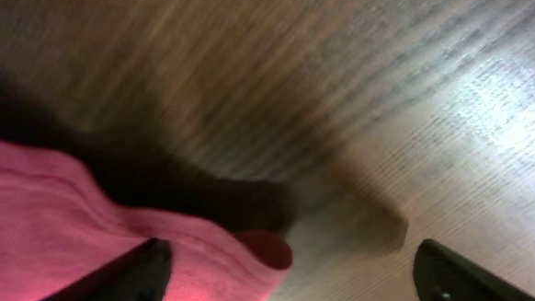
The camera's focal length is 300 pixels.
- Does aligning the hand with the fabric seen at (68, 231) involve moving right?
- no
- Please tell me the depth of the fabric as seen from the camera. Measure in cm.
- 8.2 centimeters
